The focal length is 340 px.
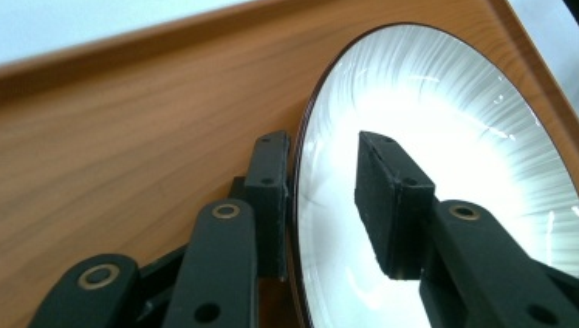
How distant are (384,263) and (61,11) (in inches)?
4.83

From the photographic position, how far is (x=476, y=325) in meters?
0.054

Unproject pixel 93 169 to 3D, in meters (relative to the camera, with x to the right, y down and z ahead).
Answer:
(-0.055, 0.001, 0.094)

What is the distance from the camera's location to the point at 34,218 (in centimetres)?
8.5

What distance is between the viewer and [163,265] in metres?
0.068

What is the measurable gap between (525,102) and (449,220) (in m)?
0.148

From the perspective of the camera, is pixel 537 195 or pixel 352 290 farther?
pixel 537 195

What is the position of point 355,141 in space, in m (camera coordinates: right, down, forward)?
(0.026, -0.009, 0.131)

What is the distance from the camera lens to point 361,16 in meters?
0.178

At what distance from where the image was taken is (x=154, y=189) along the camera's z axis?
10.1 centimetres

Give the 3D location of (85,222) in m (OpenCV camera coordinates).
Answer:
(-0.055, 0.016, 0.090)

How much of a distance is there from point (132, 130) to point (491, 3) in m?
0.292

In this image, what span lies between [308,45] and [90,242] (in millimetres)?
114

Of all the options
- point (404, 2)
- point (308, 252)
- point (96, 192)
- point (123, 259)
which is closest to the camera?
point (123, 259)

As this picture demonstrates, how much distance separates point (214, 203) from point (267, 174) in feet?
0.047

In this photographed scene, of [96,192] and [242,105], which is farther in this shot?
[242,105]

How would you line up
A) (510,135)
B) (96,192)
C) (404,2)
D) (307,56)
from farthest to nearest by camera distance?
(404,2) → (510,135) → (307,56) → (96,192)

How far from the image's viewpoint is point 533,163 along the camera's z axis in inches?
7.15

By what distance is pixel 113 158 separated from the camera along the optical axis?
0.321 ft

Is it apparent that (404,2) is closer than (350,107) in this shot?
No

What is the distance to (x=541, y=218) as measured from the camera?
179mm

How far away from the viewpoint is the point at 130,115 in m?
0.103

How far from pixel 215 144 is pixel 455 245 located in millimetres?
80
